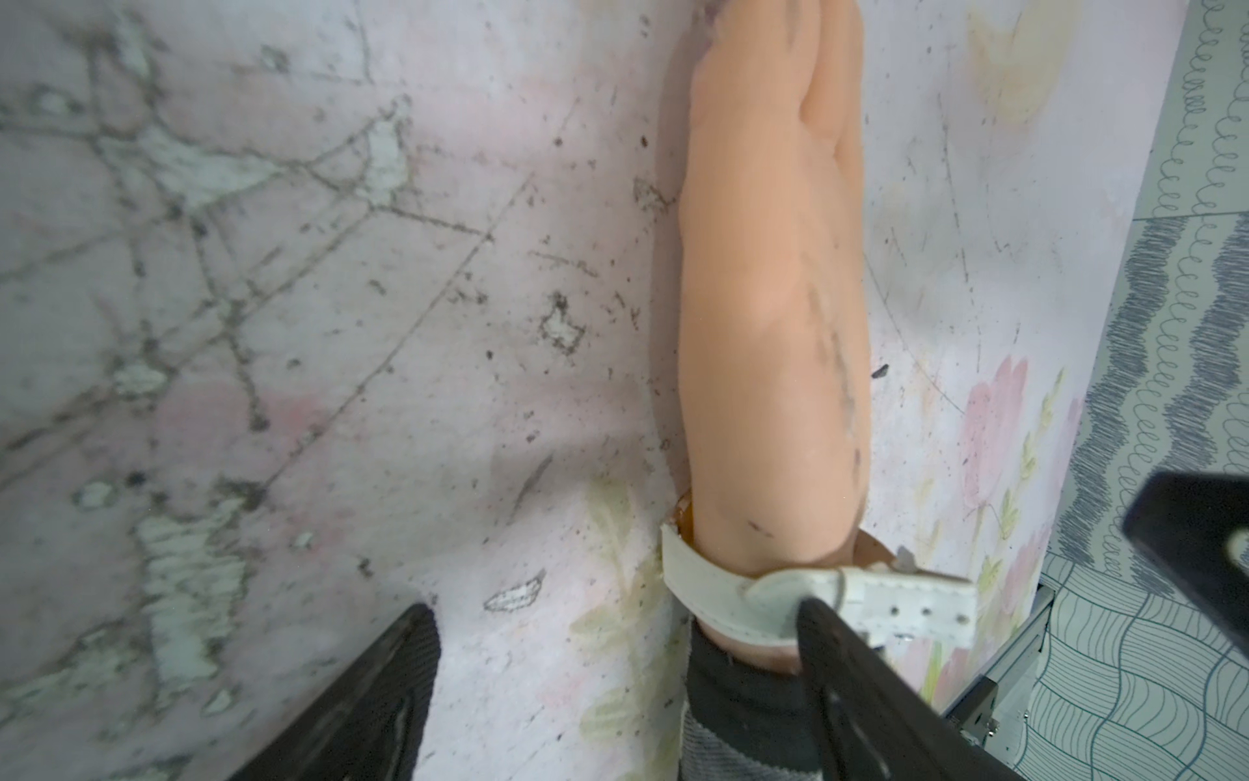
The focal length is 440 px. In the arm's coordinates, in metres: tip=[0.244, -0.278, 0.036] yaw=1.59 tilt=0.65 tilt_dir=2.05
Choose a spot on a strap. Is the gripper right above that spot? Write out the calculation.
Strap: at (886, 603)
Spot straight below the gripper: (567, 573)
Error right in the image ≈ 0.042 m
Error up in the image ≈ 0.009 m (as if seen from straight overhead; perspective puts the point's pixel below the landing spot)
Image right, in the arm's axes = (cos(yaw), sin(yaw)) = (cos(1.59), sin(1.59)) = (-0.019, 1.000)
Image up, in the arm's axes = (-sin(yaw), cos(yaw)) = (-1.000, -0.019)
Move = error right × image right + error up × image up = 0.042 × (-0.019, 1.000) + 0.009 × (-1.000, -0.019) = (-0.010, 0.042) m
New position = tip + move = (0.244, -0.278) + (-0.010, 0.042) = (0.234, -0.236) m
Distance to move = √((-0.010)² + 0.042²) = 0.043 m
Lined up (within 0.02 m)? 0.043 ≥ 0.02, so no
